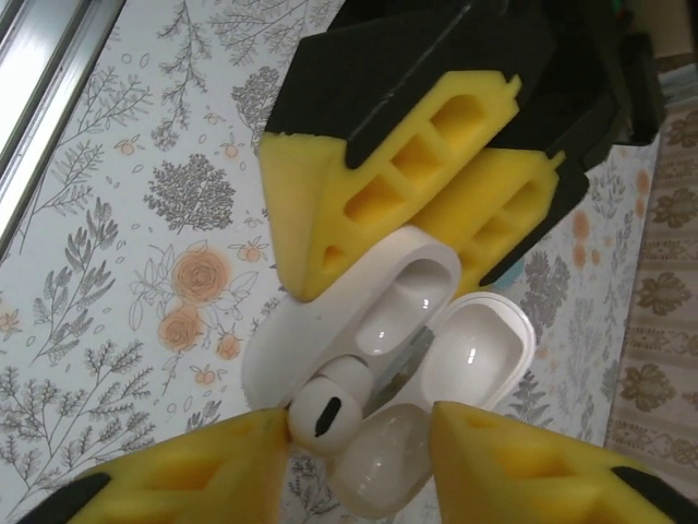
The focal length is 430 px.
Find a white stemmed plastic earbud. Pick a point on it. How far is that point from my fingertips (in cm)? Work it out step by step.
Where the fingertips would meet: at (357, 424), depth ≈ 9.3 cm
White stemmed plastic earbud: at (325, 412), depth ≈ 8.6 cm
Ahead = object depth − fingertip depth = 8.6 − 9.3 = -0.7 cm
Right of the fingertips ≈ -0.7 cm
Down from the fingertips ≈ -0.5 cm
Straight-line distance = √(ahead² + right² + down²) = √((-0.7)² + (-0.7)² + (-0.5)²) = 1.1 cm
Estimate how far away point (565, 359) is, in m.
0.54
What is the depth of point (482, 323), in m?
0.10
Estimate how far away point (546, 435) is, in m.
0.07
